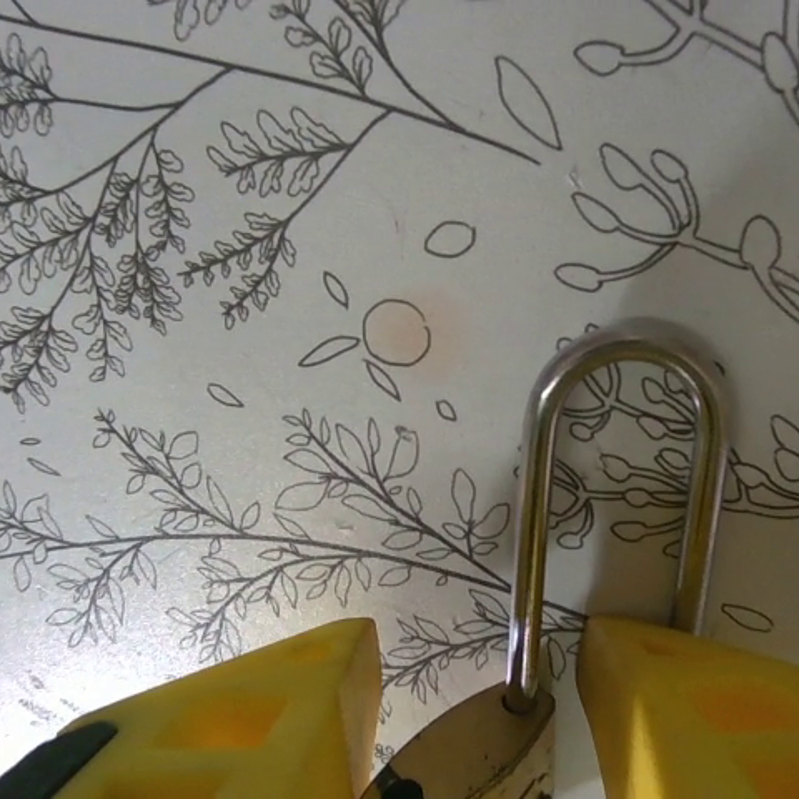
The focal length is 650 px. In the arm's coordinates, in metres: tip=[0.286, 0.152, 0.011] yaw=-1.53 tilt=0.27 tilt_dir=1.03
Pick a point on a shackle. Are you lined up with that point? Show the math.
Shackle: pixel (630, 340)
Where the gripper would land: (491, 639)
Gap right in the image ≈ 0.018 m
Gap up in the image ≈ 0.045 m
Image right, in the arm's axes = (cos(yaw), sin(yaw)) = (cos(-1.53), sin(-1.53)) = (0.041, -0.999)
Image up, in the arm's axes = (-sin(yaw), cos(yaw)) = (0.999, 0.041)
Move = gap right × image right + gap up × image up = 0.018 × (0.041, -0.999) + 0.045 × (0.999, 0.041) = (0.046, -0.016) m
Goal = tip + move = (0.286, 0.152) + (0.046, -0.016) = (0.332, 0.136) m
Distance to move = √(0.046² + (-0.016)²) = 0.049 m
Lined up (within 0.02 m)? 0.049 ≥ 0.02, so no
